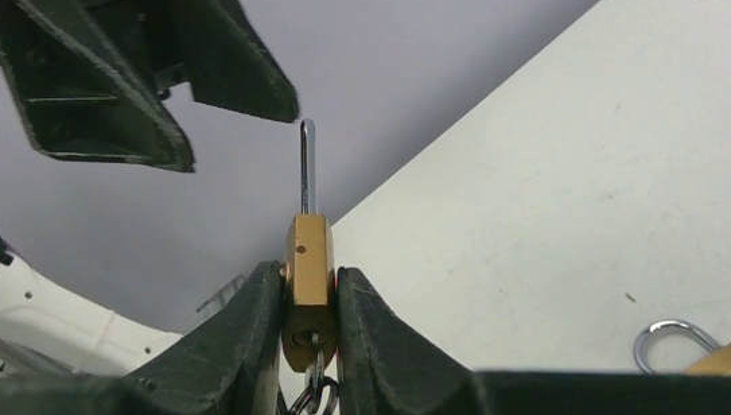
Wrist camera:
Question: Guess how far pixel x=553, y=311 is from the lens. Round it. Use a full sentence.
Answer: Relative to the camera, pixel x=553, y=311 sits at a depth of 56 cm.

Question: please estimate depth for pixel x=638, y=309
Round it. Use a full sentence.
Answer: The picture puts pixel x=638, y=309 at a depth of 52 cm.

Question: pixel x=221, y=14 further than 30 cm from cam
Answer: Nope.

Question: Roughly how far is pixel x=638, y=309 from pixel x=139, y=258 in the actual scene? Round it. Use a full sentence.
Answer: The direct distance between pixel x=638, y=309 and pixel x=139, y=258 works out to 64 cm.

Question: Depth to pixel x=139, y=258, please. Round it. Use a full sentence.
Answer: Pixel x=139, y=258 sits 82 cm from the camera.

